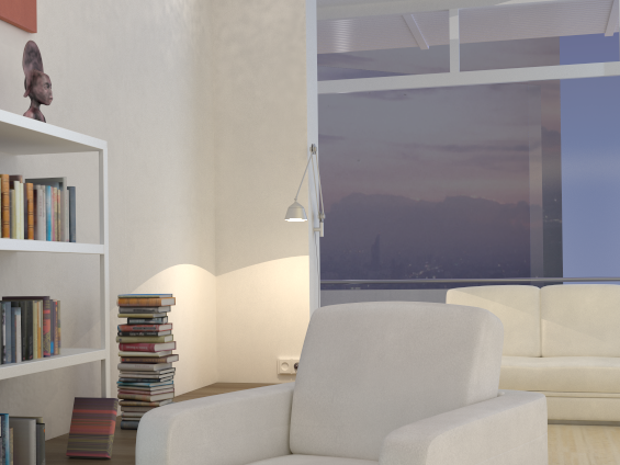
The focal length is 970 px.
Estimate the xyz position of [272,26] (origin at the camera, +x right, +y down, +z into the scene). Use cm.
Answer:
(-27, -150, 714)

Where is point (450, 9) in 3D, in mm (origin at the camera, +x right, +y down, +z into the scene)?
(1340, -2131, 9428)

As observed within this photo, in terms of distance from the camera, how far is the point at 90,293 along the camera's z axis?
5.15m

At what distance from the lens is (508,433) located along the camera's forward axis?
2635 mm

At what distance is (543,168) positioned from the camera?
30.2 ft

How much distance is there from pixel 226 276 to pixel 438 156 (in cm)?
862

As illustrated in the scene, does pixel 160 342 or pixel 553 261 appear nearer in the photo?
pixel 160 342

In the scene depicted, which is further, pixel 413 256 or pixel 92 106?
pixel 413 256

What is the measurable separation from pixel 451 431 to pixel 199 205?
4.69 m

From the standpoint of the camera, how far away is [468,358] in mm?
2846

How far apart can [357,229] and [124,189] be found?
357 inches

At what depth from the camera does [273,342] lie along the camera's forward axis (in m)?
7.04

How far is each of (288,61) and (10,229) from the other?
12.4 ft

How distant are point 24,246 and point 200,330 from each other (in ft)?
10.7

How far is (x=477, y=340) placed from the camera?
9.40 feet

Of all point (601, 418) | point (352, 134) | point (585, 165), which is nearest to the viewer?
point (601, 418)

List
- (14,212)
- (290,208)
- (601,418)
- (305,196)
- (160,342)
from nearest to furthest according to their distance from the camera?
(14,212), (160,342), (601,418), (290,208), (305,196)

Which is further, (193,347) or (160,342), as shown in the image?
(193,347)

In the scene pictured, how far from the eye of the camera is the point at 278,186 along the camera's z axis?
708 centimetres

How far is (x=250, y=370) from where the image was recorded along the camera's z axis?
7.07 meters

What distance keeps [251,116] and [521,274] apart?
9631 millimetres

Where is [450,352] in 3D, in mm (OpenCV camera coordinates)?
(415, 356, 2881)

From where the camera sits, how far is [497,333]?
2.95 m
